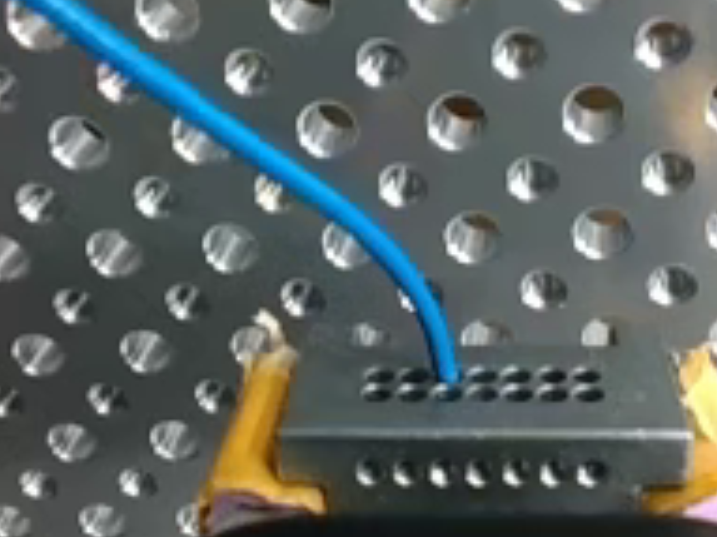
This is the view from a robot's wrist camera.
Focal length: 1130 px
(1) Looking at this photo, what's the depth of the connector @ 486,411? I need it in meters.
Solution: 0.111
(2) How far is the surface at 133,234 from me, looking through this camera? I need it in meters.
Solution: 0.188
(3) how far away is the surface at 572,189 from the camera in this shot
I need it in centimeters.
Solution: 16.8
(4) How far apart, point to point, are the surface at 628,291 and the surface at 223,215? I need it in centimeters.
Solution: 6.6
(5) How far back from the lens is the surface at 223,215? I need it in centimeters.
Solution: 18.3
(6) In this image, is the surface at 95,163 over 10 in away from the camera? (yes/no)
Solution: No
